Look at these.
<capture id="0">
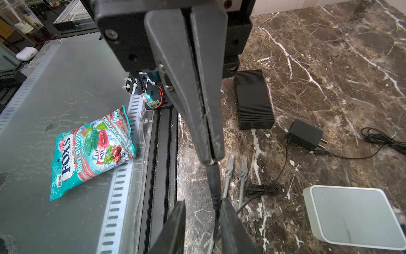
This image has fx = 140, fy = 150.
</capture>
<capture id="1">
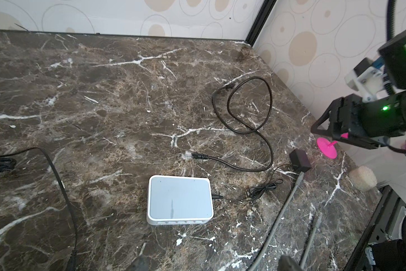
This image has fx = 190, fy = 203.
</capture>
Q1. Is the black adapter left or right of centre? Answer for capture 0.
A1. Right.

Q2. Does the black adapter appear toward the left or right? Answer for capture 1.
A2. Right.

